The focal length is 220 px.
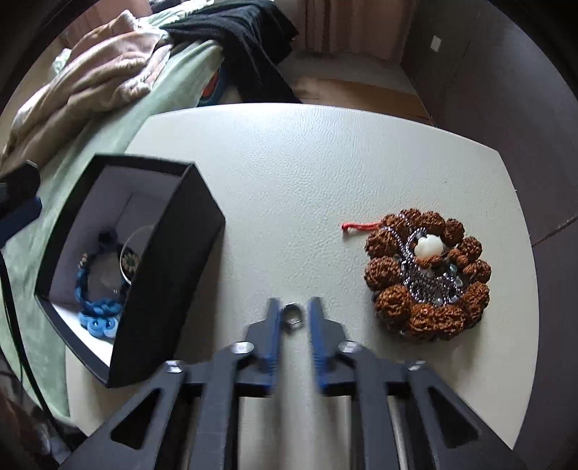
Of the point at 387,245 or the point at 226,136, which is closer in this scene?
the point at 387,245

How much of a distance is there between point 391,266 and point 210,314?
105 millimetres

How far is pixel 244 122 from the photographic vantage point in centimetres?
17.7

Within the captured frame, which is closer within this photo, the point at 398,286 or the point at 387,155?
the point at 398,286

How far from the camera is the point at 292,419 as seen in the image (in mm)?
101

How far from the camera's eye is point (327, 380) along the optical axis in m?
0.067

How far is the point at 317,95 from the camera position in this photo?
0.837 meters

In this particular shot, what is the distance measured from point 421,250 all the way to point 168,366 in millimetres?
132

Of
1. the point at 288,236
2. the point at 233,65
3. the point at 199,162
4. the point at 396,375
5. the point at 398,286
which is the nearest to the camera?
the point at 396,375

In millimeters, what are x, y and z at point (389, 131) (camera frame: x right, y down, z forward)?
(89, -106, 169)

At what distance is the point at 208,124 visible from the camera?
0.587ft

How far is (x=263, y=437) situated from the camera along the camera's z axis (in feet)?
0.315

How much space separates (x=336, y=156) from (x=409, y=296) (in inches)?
4.55

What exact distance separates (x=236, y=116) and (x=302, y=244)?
143 mm

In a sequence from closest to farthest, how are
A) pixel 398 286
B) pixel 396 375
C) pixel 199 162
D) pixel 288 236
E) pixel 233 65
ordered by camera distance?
pixel 396 375 → pixel 398 286 → pixel 288 236 → pixel 199 162 → pixel 233 65

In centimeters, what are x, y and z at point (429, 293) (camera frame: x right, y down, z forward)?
(7.8, 2.5, 10.7)

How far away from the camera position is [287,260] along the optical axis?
0.439 feet

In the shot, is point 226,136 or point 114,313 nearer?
point 114,313

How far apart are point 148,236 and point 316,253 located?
120 millimetres

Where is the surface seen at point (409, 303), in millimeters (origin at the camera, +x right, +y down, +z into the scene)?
(56, 26, 93)

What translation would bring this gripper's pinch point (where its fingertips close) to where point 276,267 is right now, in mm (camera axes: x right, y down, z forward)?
(-10, -25, 4)

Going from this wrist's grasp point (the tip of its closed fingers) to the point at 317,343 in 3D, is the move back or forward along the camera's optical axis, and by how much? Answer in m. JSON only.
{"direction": "back", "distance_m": 0.043}

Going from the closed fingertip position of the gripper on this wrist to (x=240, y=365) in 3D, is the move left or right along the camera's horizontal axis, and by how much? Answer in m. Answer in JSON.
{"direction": "left", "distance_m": 0.020}

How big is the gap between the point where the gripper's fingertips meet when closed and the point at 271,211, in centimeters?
6.5

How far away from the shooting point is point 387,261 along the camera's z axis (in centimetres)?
10.6

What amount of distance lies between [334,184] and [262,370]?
12.5cm

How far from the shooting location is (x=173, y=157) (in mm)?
167
